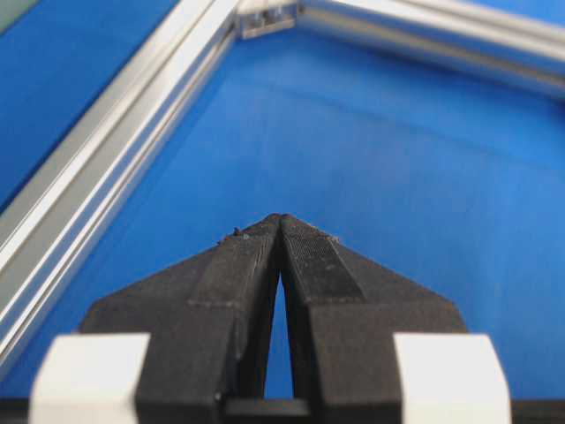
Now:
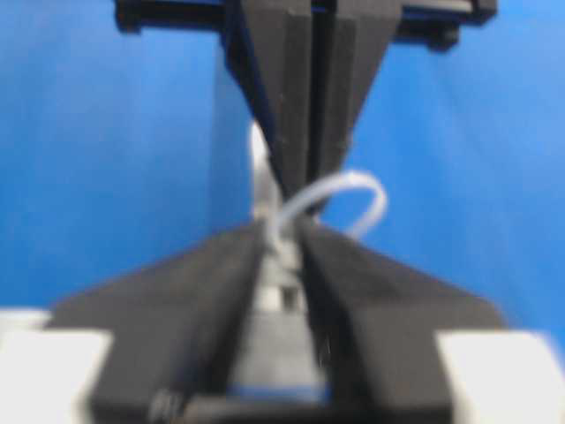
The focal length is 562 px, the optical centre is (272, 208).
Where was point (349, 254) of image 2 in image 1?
on the gripper
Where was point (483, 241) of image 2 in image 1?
out of view
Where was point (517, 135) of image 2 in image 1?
out of view
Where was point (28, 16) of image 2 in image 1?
[358, 127]
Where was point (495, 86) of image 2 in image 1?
out of view
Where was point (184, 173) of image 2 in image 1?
out of view
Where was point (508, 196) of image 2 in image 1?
out of view
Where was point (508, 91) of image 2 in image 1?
out of view
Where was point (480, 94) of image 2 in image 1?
out of view
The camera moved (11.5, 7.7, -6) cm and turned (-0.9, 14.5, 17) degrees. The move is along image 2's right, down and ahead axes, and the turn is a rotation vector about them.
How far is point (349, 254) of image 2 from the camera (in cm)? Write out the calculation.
Match in image 1: it moves with the camera, so can't triangulate
Depth by eye ≈ 10.3 cm
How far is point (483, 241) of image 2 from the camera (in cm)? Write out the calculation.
Match in image 1: out of view, so can't triangulate
Depth by eye ≈ 28.5 cm
